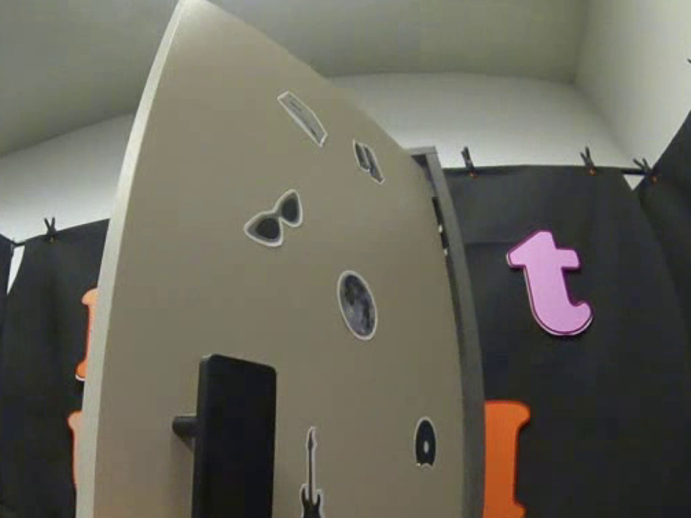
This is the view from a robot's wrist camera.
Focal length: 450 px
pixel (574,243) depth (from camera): 78.3 centimeters.
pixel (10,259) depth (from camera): 93.6 centimeters.
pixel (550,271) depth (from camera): 75.7 centimeters.
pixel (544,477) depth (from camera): 57.0 centimeters.
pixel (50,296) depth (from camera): 83.5 centimeters.
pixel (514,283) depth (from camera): 75.1 centimeters.
